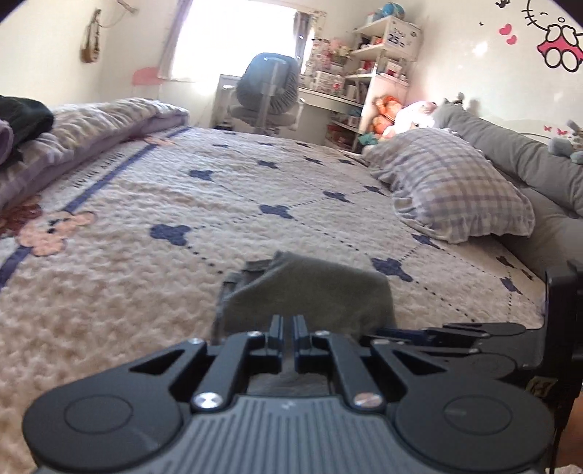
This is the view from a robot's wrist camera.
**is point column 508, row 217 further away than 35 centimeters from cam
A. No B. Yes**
B.

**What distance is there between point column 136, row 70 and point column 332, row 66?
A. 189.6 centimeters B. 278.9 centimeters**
A.

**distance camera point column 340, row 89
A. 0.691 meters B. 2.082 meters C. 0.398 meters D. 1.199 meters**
B.

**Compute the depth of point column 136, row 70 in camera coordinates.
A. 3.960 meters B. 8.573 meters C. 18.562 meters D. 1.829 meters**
D.

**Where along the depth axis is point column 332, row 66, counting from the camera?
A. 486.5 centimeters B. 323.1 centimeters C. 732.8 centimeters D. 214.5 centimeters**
D.

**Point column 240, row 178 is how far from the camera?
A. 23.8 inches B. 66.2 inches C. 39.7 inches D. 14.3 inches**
A.

